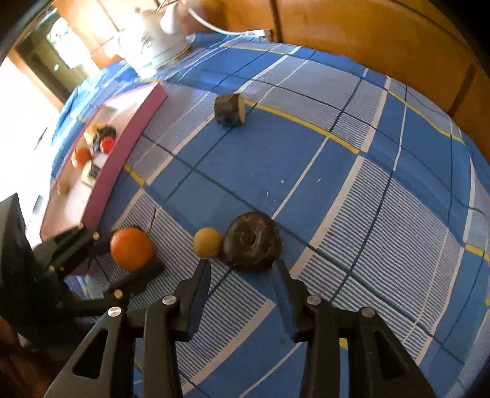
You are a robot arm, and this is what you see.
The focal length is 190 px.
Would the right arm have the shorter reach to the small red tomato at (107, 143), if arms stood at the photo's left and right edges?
no

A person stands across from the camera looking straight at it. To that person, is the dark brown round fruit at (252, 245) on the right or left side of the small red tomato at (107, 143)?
left

